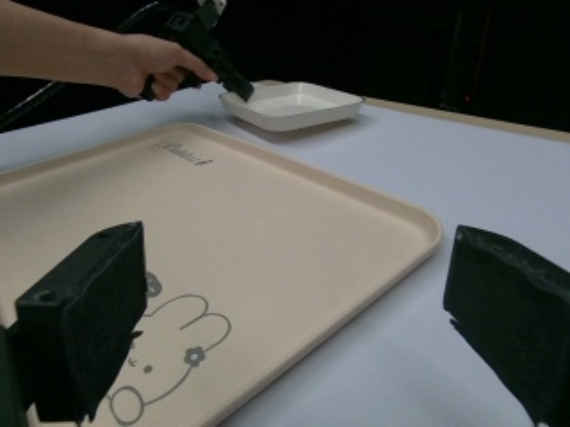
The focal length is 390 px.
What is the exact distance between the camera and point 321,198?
1.076ft

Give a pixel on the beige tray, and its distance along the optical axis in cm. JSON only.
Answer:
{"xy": [253, 221], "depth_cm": 30.5}

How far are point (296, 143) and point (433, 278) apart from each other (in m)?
0.25

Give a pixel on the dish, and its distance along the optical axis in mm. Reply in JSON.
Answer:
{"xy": [294, 104], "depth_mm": 569}

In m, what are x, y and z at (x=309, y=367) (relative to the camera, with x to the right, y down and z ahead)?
(0.012, 0.078, 0.196)

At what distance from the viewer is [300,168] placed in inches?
14.32

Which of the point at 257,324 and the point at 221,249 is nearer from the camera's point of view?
the point at 257,324

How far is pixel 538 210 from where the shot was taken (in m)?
0.30

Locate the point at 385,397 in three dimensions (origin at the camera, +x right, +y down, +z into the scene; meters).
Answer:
(0.046, 0.085, 0.181)

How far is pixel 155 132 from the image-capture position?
478 millimetres

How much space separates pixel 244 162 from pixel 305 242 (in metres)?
0.15

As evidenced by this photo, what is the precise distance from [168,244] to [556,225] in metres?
0.28

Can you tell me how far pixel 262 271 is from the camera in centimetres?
25.4

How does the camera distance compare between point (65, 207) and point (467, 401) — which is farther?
point (65, 207)

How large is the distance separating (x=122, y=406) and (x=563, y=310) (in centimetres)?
18.0

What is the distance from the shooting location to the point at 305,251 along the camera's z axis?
27.0cm

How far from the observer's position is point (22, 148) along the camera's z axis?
19.86 inches

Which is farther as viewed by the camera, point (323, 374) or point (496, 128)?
point (496, 128)

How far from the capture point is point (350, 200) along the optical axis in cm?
32.3
